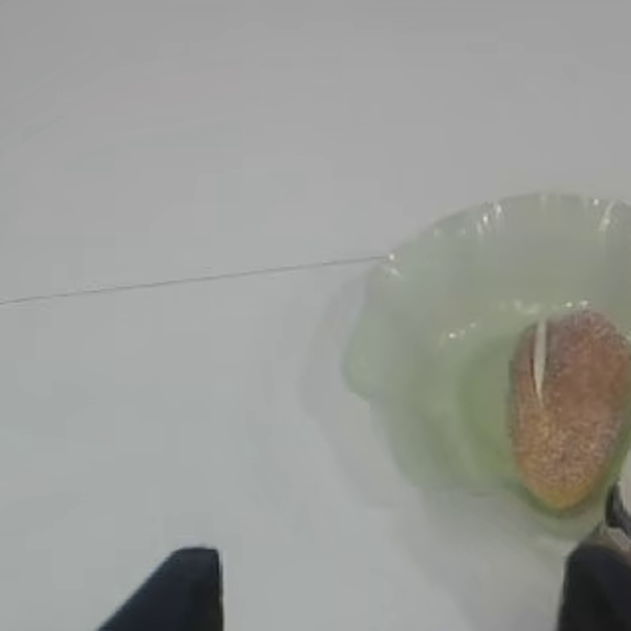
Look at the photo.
<question>Before I go further, how long is the bread?</question>
<answer>9.7 centimetres</answer>
<question>Work out how far the bread at (x=566, y=430) is from the plate at (x=452, y=299).</question>
<answer>12.8 centimetres</answer>
<question>Quick check: width of the bread?</question>
<answer>5.5 centimetres</answer>
<question>Given the bread and the plate, return the one farther from the camera.</question>
<answer>the plate</answer>
